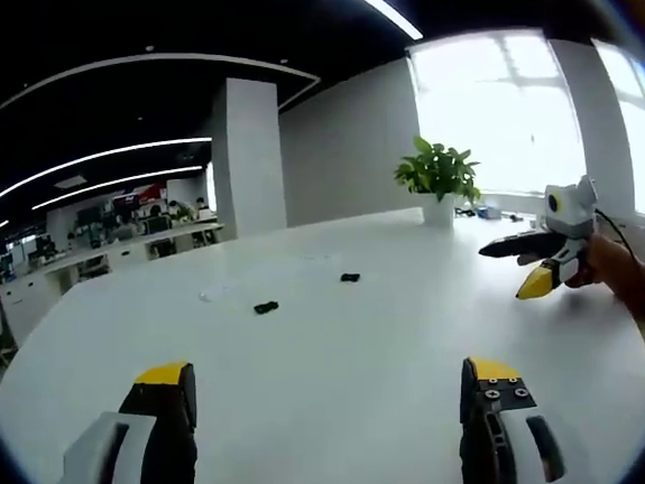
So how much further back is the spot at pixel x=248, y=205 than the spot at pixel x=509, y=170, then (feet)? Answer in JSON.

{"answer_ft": 3.1}

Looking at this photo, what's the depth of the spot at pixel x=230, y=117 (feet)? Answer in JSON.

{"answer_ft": 7.5}

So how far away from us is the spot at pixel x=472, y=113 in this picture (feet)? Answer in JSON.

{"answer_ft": 5.8}

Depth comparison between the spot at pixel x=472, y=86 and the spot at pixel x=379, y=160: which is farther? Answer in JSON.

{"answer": "spot at pixel x=379, y=160"}

